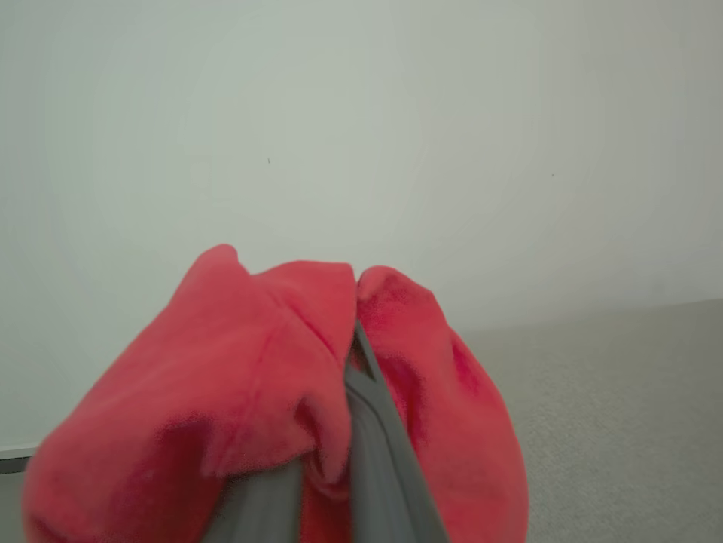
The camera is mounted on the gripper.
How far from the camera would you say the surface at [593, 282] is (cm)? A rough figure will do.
Around 83 cm
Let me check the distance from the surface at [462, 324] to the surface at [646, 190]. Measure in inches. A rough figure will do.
Around 18 in
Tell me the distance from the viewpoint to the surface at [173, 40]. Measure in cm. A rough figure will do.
Around 55 cm
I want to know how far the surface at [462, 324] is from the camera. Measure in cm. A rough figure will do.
Around 80 cm
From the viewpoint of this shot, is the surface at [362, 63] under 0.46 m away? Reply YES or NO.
NO
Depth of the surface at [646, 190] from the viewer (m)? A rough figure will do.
Around 0.79 m
